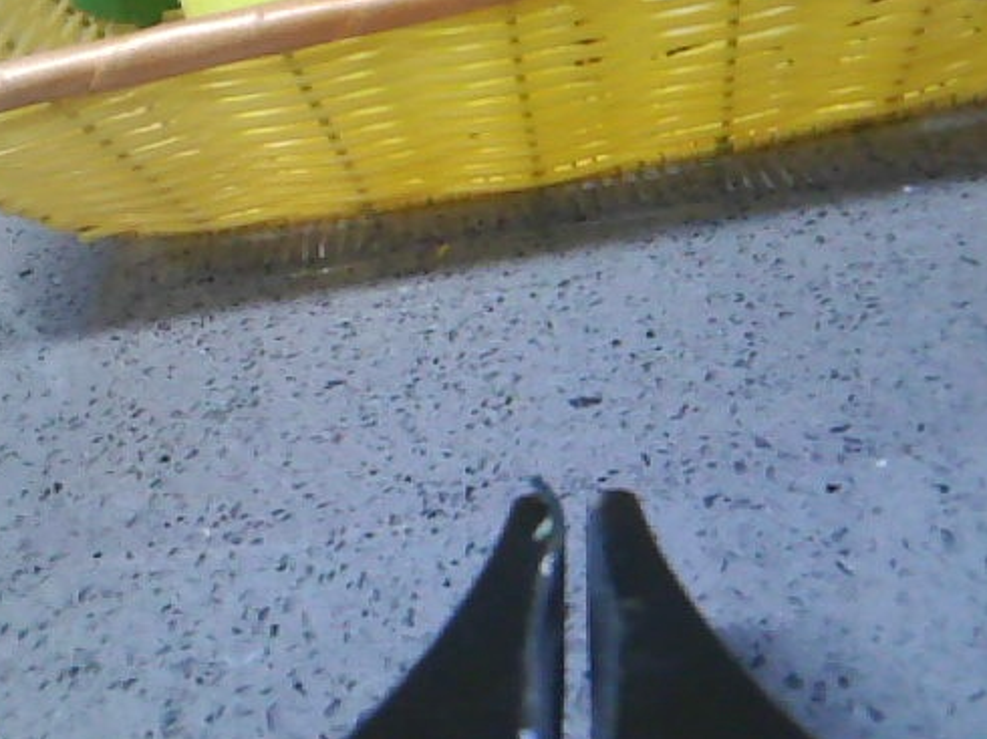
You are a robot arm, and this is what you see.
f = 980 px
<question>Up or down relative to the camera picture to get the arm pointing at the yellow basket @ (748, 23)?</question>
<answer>up</answer>
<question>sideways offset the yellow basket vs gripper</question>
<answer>right: 3.9 cm</answer>
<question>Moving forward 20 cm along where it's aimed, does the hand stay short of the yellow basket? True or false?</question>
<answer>false</answer>
